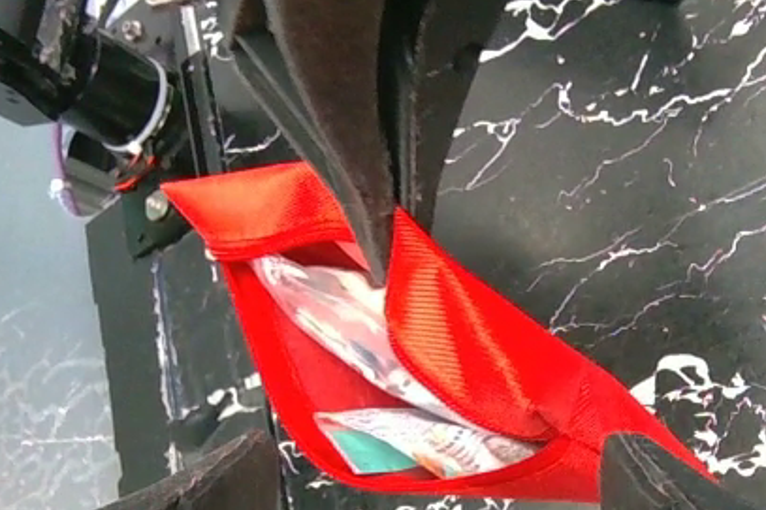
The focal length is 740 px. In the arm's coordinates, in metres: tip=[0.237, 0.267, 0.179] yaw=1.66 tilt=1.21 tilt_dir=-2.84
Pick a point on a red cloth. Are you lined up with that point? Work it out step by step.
Red cloth: at (478, 352)
Spot straight below the gripper: (534, 468)
Offset right in the image ≈ -0.004 m
Offset up in the image ≈ 0.025 m
Image right, in the arm's axes = (cos(yaw), sin(yaw)) = (cos(1.66), sin(1.66)) = (-0.089, 0.996)
Image up, in the arm's axes = (-sin(yaw), cos(yaw)) = (-0.996, -0.089)
Move = offset right × image right + offset up × image up = -0.004 × (-0.089, 0.996) + 0.025 × (-0.996, -0.089) = (-0.025, -0.006) m
Goal = tip + move = (0.237, 0.267) + (-0.025, -0.006) = (0.212, 0.261) m
Distance to move = √((-0.025)² + (-0.006)²) = 0.026 m
Lined up (within 0.02 m)? 0.026 ≥ 0.02, so no
